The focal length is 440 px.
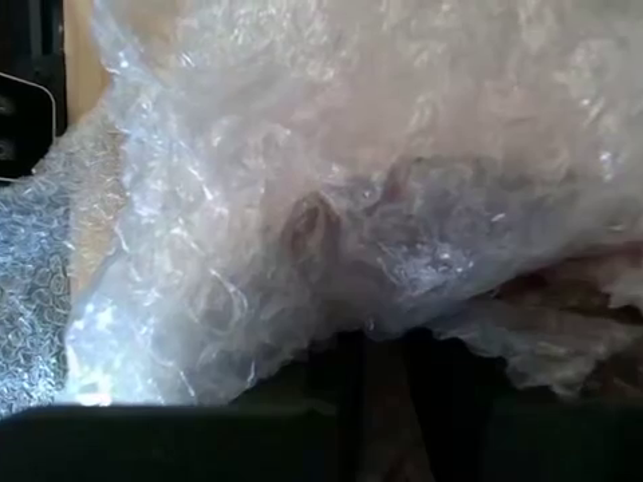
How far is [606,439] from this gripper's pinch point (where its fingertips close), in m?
0.07

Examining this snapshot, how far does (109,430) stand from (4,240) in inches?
7.72

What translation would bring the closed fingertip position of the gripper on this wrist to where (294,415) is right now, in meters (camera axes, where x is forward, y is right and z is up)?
(-0.074, -0.019, 0.005)

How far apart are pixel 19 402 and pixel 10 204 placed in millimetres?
93

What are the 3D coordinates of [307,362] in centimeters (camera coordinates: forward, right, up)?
(6.8, -0.2, -1.9)

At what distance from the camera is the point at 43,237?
190mm

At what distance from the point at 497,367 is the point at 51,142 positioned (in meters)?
0.20

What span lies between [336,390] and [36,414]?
0.04m

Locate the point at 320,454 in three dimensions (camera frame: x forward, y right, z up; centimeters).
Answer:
(3.6, 0.0, -1.8)

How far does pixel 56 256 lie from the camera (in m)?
0.19

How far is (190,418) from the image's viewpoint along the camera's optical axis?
0.03 meters

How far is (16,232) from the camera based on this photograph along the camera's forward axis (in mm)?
189

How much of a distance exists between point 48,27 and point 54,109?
0.04 meters

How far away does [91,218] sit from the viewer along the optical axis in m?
0.18

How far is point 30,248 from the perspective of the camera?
192mm

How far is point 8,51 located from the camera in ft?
0.60

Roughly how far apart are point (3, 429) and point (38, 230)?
18.2 cm

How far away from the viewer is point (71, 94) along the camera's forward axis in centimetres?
19.8

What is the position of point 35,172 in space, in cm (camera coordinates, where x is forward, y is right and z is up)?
(18.1, -11.6, 2.8)

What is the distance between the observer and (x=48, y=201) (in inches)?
7.29
